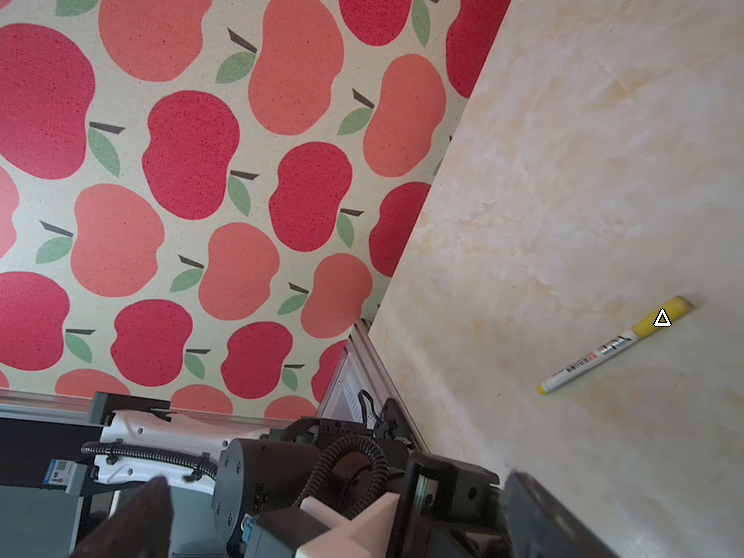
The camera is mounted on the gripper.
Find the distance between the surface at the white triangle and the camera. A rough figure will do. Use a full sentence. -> The distance from the camera to the surface at the white triangle is 289mm.
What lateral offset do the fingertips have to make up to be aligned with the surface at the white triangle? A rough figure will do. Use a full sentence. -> The lateral offset of the surface at the white triangle from the gripper fingertips is 253mm to the right.
